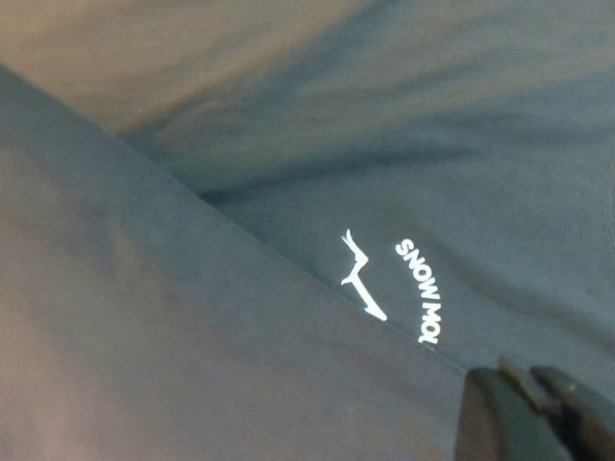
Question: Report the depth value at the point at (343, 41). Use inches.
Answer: around 16.6 in

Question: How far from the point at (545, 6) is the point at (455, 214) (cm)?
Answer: around 15.0 cm

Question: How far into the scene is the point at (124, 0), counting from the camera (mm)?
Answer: around 440 mm

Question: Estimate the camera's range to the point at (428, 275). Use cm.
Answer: around 36.4 cm

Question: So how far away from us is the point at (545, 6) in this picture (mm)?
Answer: around 427 mm

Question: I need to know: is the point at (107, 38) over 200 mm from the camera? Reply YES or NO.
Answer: YES

